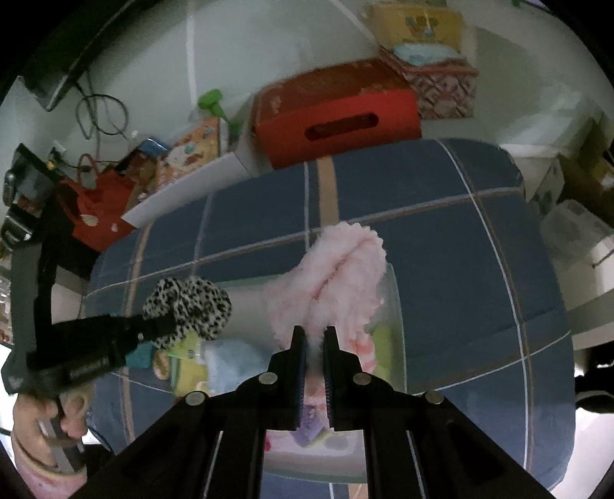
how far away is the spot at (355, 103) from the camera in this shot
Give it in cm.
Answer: Roughly 37 cm
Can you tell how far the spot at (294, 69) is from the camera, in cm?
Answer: Roughly 47 cm
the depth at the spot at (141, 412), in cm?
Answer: Roughly 30 cm
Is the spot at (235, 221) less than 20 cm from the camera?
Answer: No
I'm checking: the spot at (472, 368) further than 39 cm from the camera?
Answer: No
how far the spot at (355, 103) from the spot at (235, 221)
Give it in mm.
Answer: Roughly 324 mm
